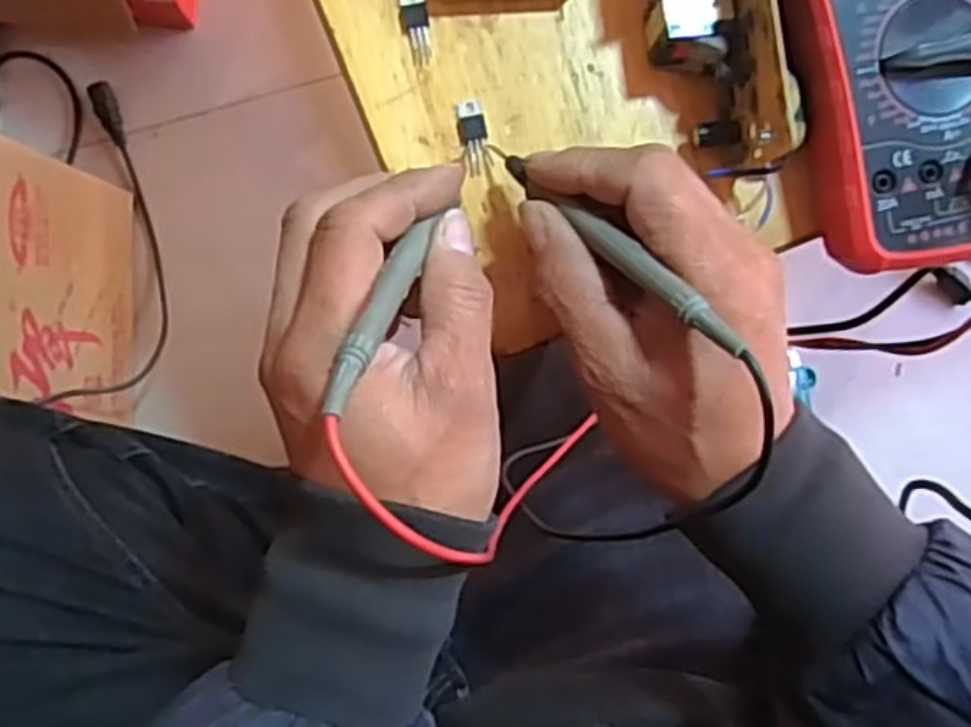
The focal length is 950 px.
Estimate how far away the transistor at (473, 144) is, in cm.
37.7
